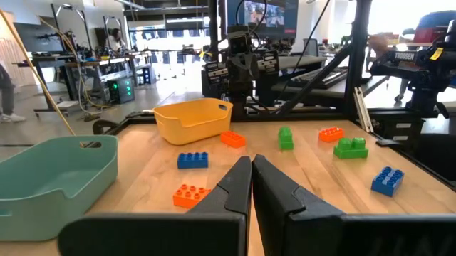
To grasp the small green studded plastic brick located at (350, 149), what opening width is needed (cm)?

3.9 cm.

Give the true size of the small green studded plastic brick located at (350, 149) along its longest axis. Measure in cm.

6.5 cm.

closest to cam between the orange studded brick located at (330, 135) and the small blue studded plastic block located at (387, 181)?

The small blue studded plastic block.

